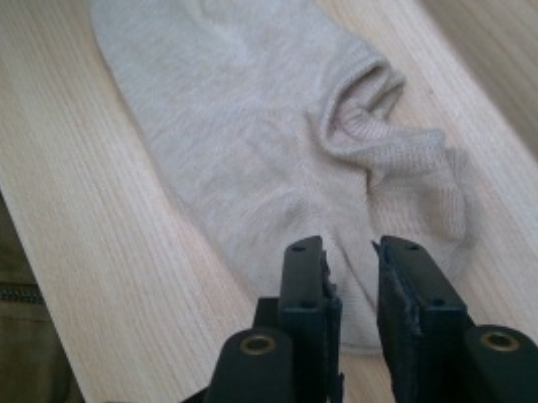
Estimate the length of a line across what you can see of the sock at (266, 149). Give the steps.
Actual size ≈ 8.8 cm
Edge pixels: (186, 214), (380, 57)
Size in the image = √((380 − 186)² + (214 − 57)²) = 250 px
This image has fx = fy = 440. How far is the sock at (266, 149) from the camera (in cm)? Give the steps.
Distance from the camera = focal length × actual size / size in the image = 440 × 8.8 / 250 = 15.5 cm
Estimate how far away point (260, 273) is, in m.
0.152
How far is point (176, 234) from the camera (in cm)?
15.9
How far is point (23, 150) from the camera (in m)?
0.173
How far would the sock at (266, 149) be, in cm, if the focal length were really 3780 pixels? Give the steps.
Distance from the camera = focal length × actual size / size in the image = 3780 × 8.8 / 250 = 133.1 cm
